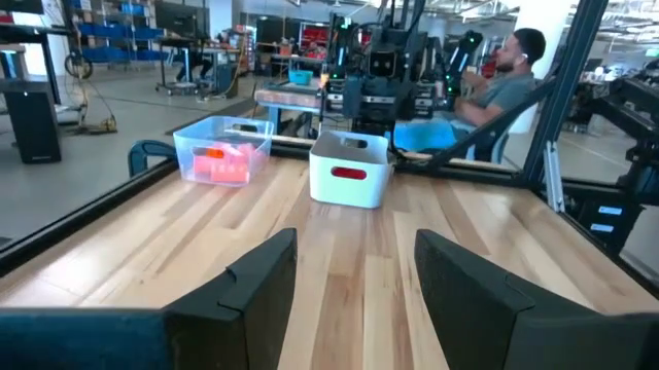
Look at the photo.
(1) Along the direction of approach, how far does the white bin at pixel (x=351, y=168) lie ahead of the tips?
Solution: It's 41.5 cm.
